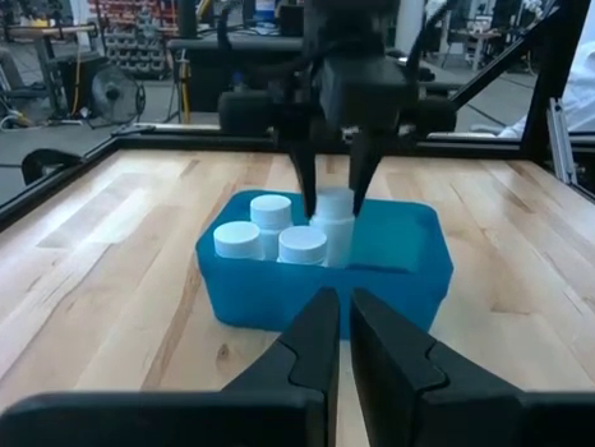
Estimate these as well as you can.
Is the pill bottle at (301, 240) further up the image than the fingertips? Yes.
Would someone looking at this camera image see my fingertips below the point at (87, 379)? No.
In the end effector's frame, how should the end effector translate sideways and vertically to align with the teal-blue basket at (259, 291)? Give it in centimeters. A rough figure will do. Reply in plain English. The sideways and vertical offset from the gripper's axis to the teal-blue basket at (259, 291) is 5 cm to the left and 9 cm down.
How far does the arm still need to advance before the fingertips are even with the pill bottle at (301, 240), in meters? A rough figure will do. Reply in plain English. The forward distance from the fingertips along the gripper's pointing direction to the pill bottle at (301, 240) is 0.20 m.
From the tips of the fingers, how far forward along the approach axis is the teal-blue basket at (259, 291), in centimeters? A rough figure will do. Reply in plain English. Along the tool axis, the teal-blue basket at (259, 291) sits beyond the tool tip by 19 cm.
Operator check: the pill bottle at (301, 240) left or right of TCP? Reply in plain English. In this image, the pill bottle at (301, 240) sits on the gripper's left.
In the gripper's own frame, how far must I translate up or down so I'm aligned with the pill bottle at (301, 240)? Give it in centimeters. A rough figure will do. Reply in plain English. The up/down offset of the pill bottle at (301, 240) from the tool axis, in the gripper frame, is 6 cm down.
